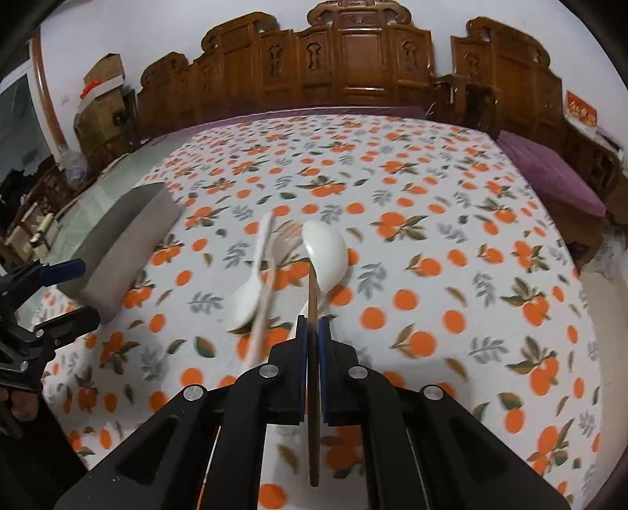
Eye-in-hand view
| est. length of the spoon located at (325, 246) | 5.3 cm |
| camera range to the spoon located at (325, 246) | 18.1 cm |
